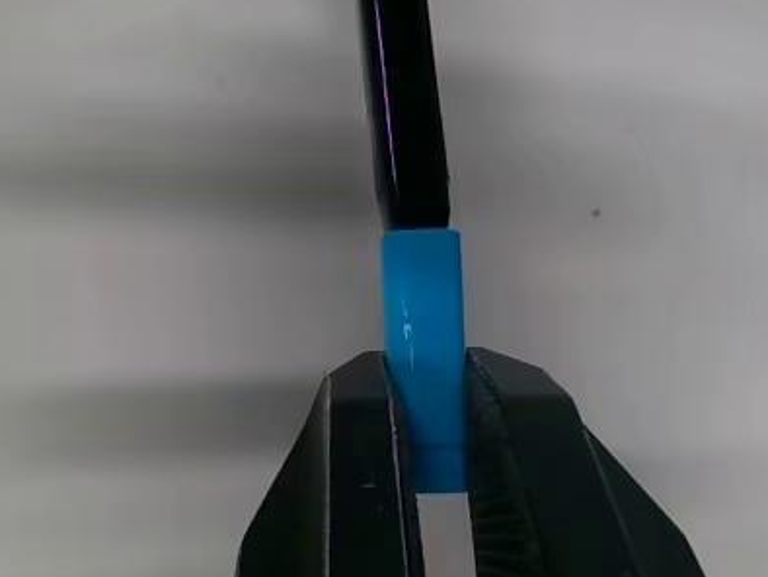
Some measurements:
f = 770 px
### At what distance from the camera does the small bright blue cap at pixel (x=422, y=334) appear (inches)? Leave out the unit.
3.7

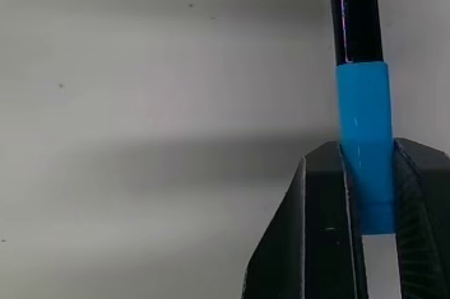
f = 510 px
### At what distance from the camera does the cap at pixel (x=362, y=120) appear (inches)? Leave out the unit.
3.7

